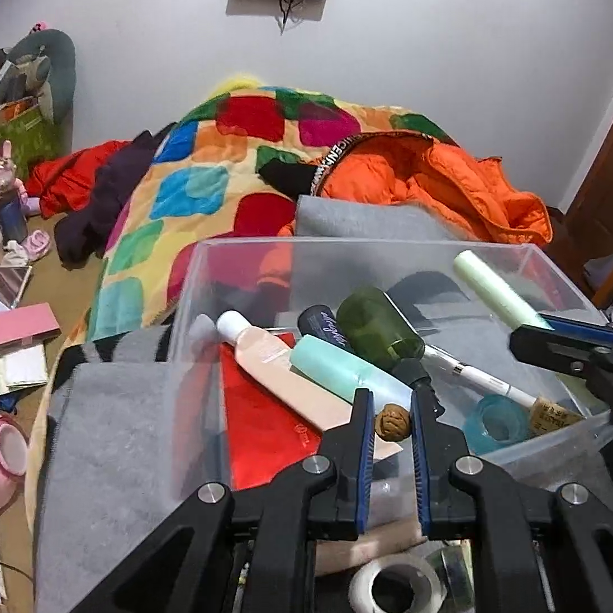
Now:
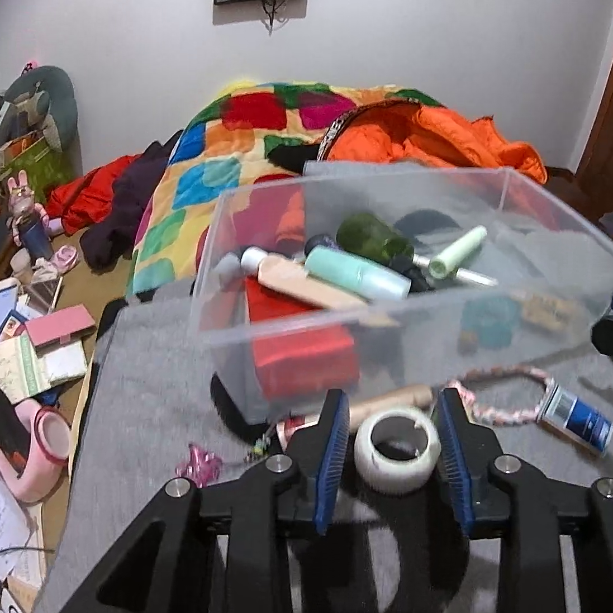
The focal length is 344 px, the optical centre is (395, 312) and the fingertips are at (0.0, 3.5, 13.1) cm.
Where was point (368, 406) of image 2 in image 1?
[365, 544]
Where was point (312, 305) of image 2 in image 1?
[296, 413]
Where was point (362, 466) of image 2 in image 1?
out of view
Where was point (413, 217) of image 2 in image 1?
[416, 279]
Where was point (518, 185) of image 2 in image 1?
[531, 259]
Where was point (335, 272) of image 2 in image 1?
[328, 374]
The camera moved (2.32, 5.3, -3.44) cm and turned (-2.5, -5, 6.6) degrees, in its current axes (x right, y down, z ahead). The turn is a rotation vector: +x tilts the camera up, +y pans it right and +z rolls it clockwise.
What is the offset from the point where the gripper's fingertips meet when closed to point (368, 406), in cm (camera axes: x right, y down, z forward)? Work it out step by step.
Same point in image 1: (365, 544)
Lens distortion: too large to triangulate
Estimated depth ≈ 17.0 cm
Right of the camera ≈ -1.3 cm
Down from the camera ≈ 4.8 cm
Offset = (right, down, depth) − fingertips = (-1.3, 4.8, 17.0) − (0.0, 3.5, 13.1) = (-1.3, 1.3, 3.9) cm
Between the fingers? no
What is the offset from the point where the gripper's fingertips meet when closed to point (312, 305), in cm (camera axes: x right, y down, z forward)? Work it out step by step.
Same point in image 1: (296, 413)
Lens distortion: small
With the camera's turn undone = (296, 413) rotated by (2.5, 5, -6.6) degrees = (340, 404)
Shift in y = 404 − 305 = 99 px
Pixels from centre = 404 − 312 = 92 px
Depth = (focal length × move down − pixels from centre × move ahead) ÷ shift = (344 × 5.3 − 92 × (-3.44)) ÷ 99 = (1823.2 − (-316.48)) ÷ 99 = 2139.68 ÷ 99 = 21.6 cm
Right of the camera = (x − centre x) × depth ÷ focal length = (312 − 395) × 21.6 ÷ 344 = -5.2 cm
Down from the camera = (y − centre y) × depth ÷ focal length = (305 − 312) × 21.6 ÷ 344 = -0.4 cm
Offset = (right, down, depth) − fingertips = (-5.2, -0.4, 21.6) − (0.0, 3.5, 13.1) = (-5.2, -3.9, 8.5) cm
Between the fingers? no
